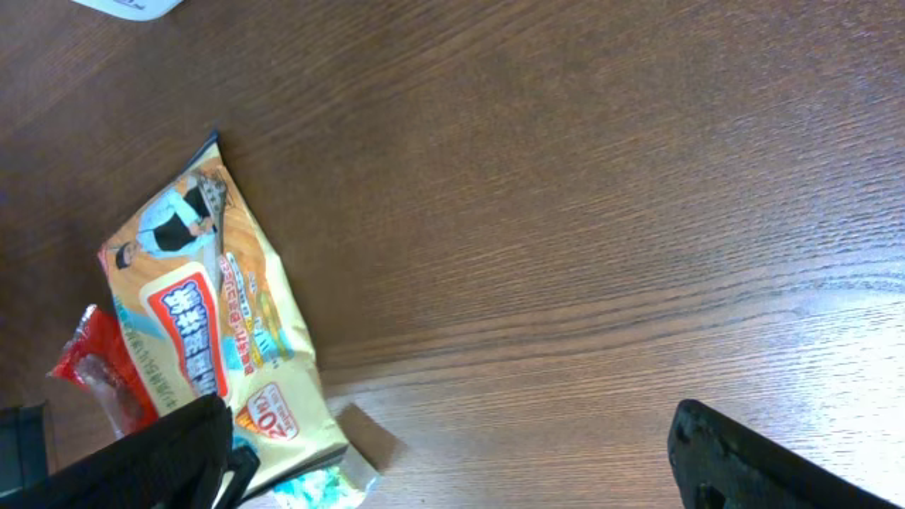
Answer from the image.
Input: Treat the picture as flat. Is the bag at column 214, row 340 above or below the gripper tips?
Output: above
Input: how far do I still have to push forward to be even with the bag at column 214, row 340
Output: ~17.2 centimetres
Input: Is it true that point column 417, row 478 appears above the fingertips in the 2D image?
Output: no
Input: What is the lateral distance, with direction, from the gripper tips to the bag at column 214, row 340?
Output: 15.2 centimetres to the left
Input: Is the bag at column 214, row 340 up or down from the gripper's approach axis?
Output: down
